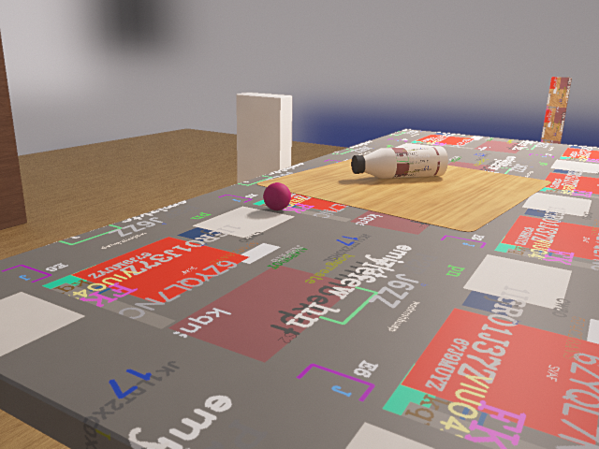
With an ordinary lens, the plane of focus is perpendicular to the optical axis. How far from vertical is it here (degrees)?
18 degrees

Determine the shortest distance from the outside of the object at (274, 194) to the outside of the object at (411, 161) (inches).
7.4 inches

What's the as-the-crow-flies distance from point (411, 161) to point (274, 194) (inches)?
11.5 inches

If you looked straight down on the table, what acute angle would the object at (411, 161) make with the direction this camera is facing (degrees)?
73 degrees

